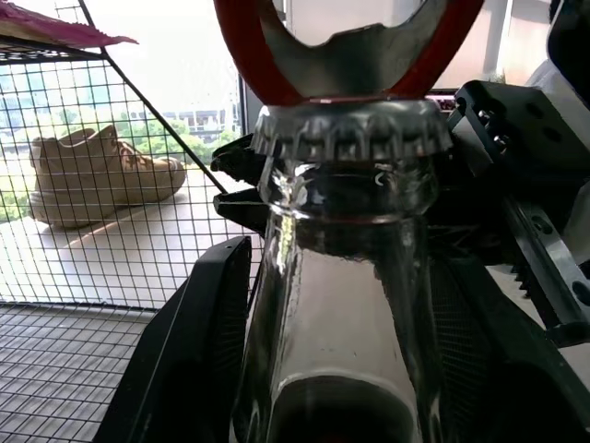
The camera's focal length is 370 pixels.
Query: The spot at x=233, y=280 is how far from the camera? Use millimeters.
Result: 78 millimeters
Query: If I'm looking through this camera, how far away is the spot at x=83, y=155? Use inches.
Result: 20.2 inches
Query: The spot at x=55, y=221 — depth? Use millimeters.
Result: 489 millimeters
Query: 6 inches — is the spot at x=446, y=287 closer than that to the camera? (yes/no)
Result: yes
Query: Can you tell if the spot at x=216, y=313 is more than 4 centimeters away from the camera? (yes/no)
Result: yes
